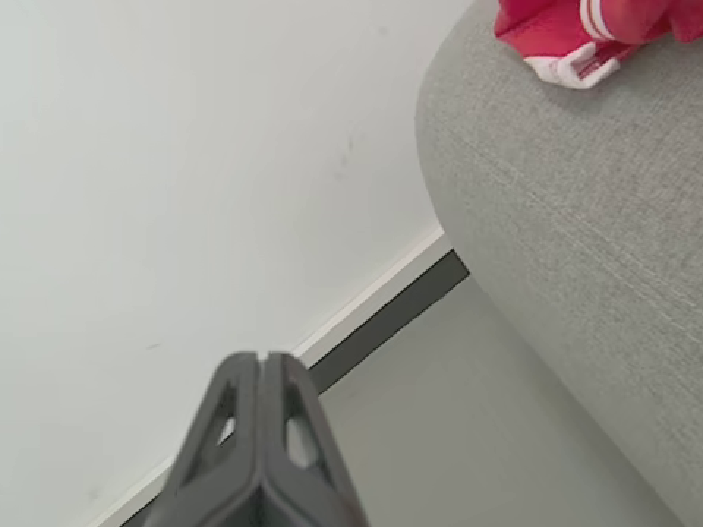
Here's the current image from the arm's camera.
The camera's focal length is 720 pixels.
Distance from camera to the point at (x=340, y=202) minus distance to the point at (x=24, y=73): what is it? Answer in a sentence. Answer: Relative to the camera, the point at (x=340, y=202) is deeper than the point at (x=24, y=73) by 5.5 inches.
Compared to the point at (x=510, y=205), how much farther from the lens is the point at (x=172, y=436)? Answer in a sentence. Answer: The depth gap between the point at (x=510, y=205) and the farther point at (x=172, y=436) is 18.8 inches.
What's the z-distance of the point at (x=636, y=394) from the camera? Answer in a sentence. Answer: The distance between the lens and the point at (x=636, y=394) is 10.6 inches.
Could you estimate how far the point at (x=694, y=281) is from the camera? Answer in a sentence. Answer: From the lens, the point at (x=694, y=281) is about 9.4 inches away.
